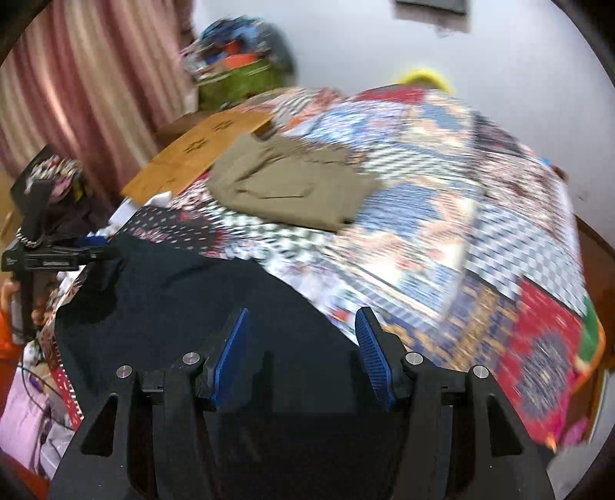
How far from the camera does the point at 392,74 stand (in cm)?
100.6

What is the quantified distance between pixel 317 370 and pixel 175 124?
1390 millimetres

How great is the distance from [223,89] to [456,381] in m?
1.663

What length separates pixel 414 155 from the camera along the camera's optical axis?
1.316ft

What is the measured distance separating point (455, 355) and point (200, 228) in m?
0.359

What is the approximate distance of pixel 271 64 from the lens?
1222mm

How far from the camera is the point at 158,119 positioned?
118.9 cm

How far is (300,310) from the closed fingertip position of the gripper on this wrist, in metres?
0.065

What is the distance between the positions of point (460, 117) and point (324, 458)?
27.36 inches

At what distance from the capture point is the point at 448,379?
6.2cm

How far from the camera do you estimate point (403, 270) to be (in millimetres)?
231

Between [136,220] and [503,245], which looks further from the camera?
[136,220]

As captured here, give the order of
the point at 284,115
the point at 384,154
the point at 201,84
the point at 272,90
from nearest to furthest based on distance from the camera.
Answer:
the point at 384,154 → the point at 284,115 → the point at 272,90 → the point at 201,84

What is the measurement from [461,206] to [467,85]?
1234 millimetres

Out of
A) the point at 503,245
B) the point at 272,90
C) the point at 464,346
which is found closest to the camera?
the point at 464,346

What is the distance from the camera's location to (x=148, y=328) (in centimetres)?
20.6

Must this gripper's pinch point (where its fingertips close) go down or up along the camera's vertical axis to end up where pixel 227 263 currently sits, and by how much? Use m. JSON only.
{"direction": "up", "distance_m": 0.028}

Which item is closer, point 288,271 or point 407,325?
point 407,325

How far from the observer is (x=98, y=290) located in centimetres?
23.8

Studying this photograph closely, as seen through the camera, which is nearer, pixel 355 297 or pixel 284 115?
pixel 355 297

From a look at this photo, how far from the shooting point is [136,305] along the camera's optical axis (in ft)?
0.739

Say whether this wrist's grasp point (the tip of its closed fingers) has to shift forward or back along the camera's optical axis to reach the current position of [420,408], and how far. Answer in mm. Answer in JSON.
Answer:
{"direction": "back", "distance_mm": 80}

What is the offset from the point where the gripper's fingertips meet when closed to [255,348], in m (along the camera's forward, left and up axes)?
(0.048, 0.036, -0.038)

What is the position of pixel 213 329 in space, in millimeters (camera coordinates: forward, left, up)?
(194, 77, -66)

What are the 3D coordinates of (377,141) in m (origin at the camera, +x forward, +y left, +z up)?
(0.441, -0.164, 0.241)

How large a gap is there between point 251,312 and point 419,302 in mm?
162

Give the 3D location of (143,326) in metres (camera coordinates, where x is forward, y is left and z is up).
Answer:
(0.209, 0.170, -0.077)
